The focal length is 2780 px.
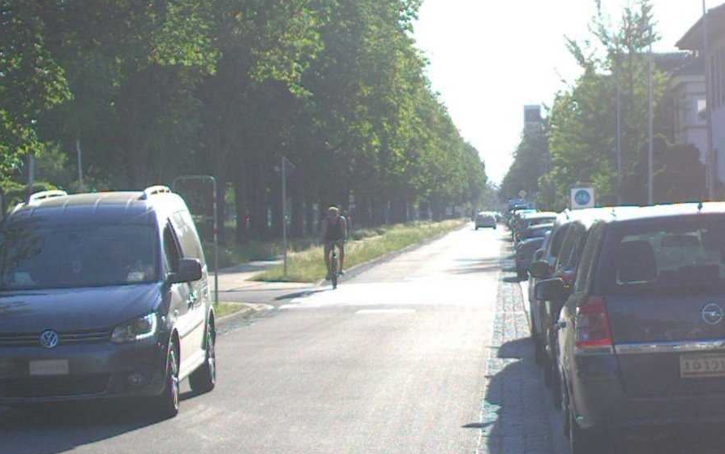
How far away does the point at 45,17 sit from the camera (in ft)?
157

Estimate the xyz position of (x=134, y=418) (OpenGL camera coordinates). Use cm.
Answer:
(-183, -153, -2239)

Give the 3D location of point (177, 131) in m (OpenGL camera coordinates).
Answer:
(-5.22, 2.66, -78.77)

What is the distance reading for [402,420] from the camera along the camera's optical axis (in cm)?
2169

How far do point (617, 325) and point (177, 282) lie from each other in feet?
22.4

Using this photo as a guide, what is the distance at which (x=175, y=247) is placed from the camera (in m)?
24.6

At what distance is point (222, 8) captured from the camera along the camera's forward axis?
45598 mm

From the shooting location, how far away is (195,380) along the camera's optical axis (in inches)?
886

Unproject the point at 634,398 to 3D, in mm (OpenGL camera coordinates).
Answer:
(1599, -998, -16290)

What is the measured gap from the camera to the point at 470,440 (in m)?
19.6

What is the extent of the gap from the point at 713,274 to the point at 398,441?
3.95 meters

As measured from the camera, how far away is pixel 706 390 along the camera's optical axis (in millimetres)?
16315

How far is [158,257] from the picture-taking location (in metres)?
24.4

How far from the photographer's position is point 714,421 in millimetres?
16285

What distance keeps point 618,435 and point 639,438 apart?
1.06 feet

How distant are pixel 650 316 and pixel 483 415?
227 inches
